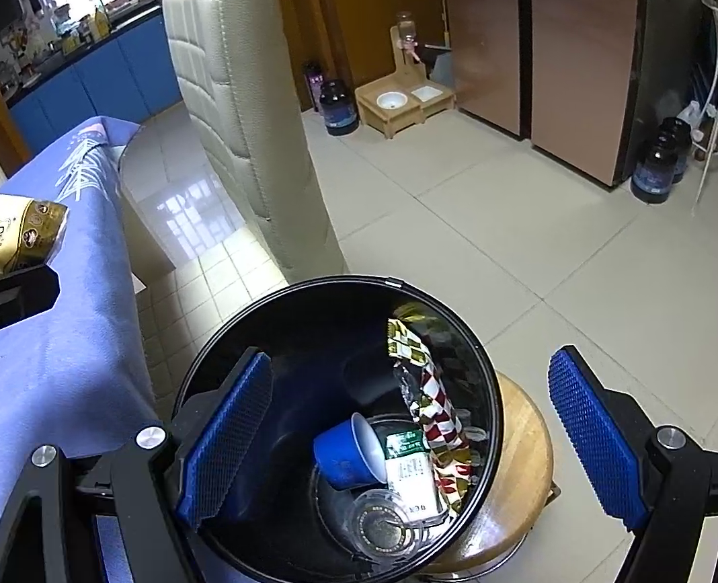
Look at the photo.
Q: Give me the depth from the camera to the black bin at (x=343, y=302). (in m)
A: about 0.318 meters
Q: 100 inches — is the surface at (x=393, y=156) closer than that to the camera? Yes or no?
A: yes
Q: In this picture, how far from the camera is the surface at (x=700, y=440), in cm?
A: about 67.8 centimeters
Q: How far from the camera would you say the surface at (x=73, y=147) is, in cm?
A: about 50.5 centimeters
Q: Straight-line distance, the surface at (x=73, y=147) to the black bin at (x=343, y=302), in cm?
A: about 52.4 centimeters
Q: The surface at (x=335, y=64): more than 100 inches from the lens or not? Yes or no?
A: no
